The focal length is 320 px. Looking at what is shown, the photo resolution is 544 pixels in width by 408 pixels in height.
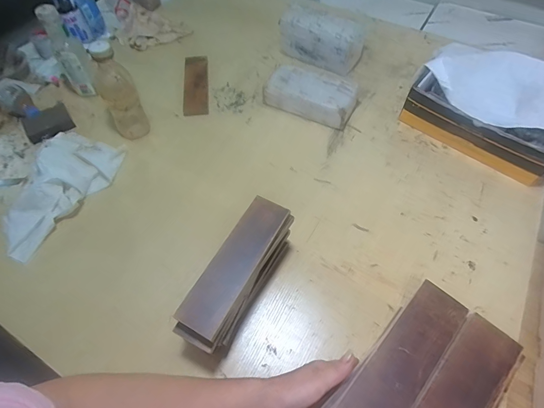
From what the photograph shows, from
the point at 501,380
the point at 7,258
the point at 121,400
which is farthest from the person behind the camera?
the point at 7,258

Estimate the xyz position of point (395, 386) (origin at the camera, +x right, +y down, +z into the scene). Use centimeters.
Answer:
(13.8, 20.4, 36.2)

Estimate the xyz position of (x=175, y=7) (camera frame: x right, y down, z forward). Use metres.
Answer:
(-0.307, -0.627, 1.030)

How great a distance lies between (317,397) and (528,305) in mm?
422

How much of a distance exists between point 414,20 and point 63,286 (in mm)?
1183

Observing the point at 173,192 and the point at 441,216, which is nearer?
the point at 441,216

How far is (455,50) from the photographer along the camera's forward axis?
2.388ft

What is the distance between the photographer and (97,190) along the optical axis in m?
0.677

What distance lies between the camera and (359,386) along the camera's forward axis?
361 millimetres

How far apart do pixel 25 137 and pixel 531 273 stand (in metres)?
1.067

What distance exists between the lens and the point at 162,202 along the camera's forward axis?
0.722 meters

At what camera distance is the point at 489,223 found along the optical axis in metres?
0.625

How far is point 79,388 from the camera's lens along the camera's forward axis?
321 millimetres

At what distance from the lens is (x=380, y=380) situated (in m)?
0.364

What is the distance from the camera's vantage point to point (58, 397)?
12.26 inches

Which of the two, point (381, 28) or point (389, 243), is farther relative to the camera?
point (381, 28)

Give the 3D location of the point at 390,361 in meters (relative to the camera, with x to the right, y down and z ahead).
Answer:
(0.137, 0.182, 0.374)

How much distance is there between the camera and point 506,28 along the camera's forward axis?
0.967 m

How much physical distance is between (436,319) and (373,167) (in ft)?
1.234

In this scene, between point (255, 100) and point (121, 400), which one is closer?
point (121, 400)

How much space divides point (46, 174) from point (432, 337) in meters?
0.695

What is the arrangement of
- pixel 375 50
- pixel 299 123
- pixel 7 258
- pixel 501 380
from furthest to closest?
pixel 375 50
pixel 299 123
pixel 7 258
pixel 501 380

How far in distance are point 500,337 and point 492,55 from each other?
0.620 meters
